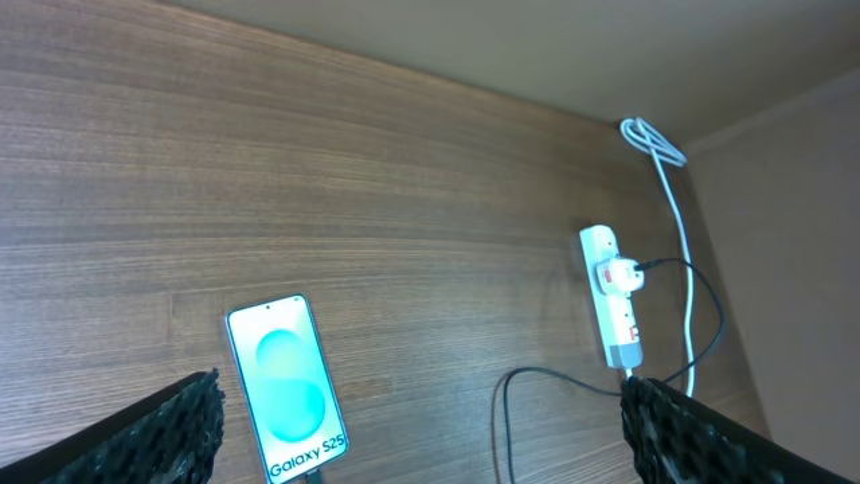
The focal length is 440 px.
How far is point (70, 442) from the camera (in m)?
0.062
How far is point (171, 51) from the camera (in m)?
0.404
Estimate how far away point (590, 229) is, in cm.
64.3
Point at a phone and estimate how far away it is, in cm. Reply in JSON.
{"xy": [297, 418], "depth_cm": 36.3}
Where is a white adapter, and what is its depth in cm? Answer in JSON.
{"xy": [616, 280], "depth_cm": 58.9}
